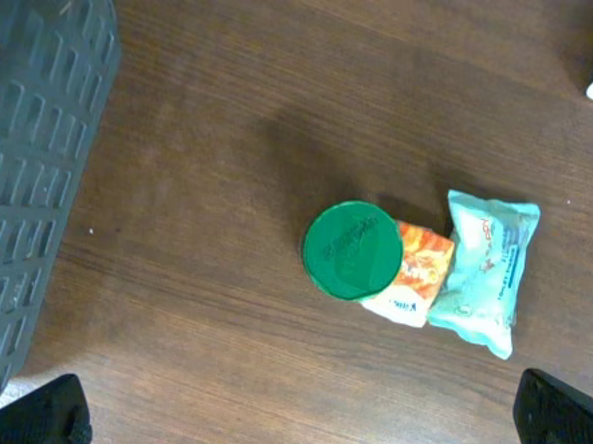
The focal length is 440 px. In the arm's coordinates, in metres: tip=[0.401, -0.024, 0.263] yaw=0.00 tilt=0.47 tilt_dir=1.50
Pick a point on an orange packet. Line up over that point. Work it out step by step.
Orange packet: at (400, 303)
Going straight down, the gripper lands at: (291, 287)
Gap right in the image ≈ 0.085 m
Gap up in the image ≈ -0.010 m
Image right, in the arm's axes = (cos(yaw), sin(yaw)) = (cos(0.00), sin(0.00)) = (1.000, 0.000)
Image up, in the arm's axes = (-sin(yaw), cos(yaw)) = (0.000, 1.000)
Move = gap right × image right + gap up × image up = 0.085 × (1.000, 0.000) + (-0.010) × (0.000, 1.000) = (0.085, -0.010) m
Goal = tip + move = (0.401, -0.024) + (0.085, -0.010) = (0.486, -0.034) m
Length of the move = √(0.085² + (-0.010)²) = 0.086 m
Lined up already (within 0.02 m)? 0.086 ≥ 0.02, so no
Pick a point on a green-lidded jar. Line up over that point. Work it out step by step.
Green-lidded jar: at (352, 240)
Going straight down, the gripper lands at: (291, 287)
Gap right in the image ≈ 0.039 m
Gap up in the image ≈ 0.038 m
Image right, in the arm's axes = (cos(yaw), sin(yaw)) = (cos(0.00), sin(0.00)) = (1.000, 0.000)
Image up, in the arm's axes = (-sin(yaw), cos(yaw)) = (0.000, 1.000)
Move = gap right × image right + gap up × image up = 0.039 × (1.000, 0.000) + 0.038 × (0.000, 1.000) = (0.039, 0.038) m
Goal = tip + move = (0.401, -0.024) + (0.039, 0.038) = (0.440, 0.014) m
Length of the move = √(0.039² + 0.038²) = 0.054 m
Lined up already (within 0.02 m)? 0.054 ≥ 0.02, so no
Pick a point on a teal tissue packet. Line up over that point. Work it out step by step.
Teal tissue packet: at (471, 310)
Going straight down, the gripper lands at: (291, 287)
Gap right in the image ≈ 0.139 m
Gap up in the image ≈ -0.015 m
Image right, in the arm's axes = (cos(yaw), sin(yaw)) = (cos(0.00), sin(0.00)) = (1.000, 0.000)
Image up, in the arm's axes = (-sin(yaw), cos(yaw)) = (0.000, 1.000)
Move = gap right × image right + gap up × image up = 0.139 × (1.000, 0.000) + (-0.015) × (0.000, 1.000) = (0.139, -0.015) m
Goal = tip + move = (0.401, -0.024) + (0.139, -0.015) = (0.540, -0.039) m
Length of the move = √(0.139² + (-0.015)²) = 0.140 m
Lined up already (within 0.02 m)? 0.140 ≥ 0.02, so no
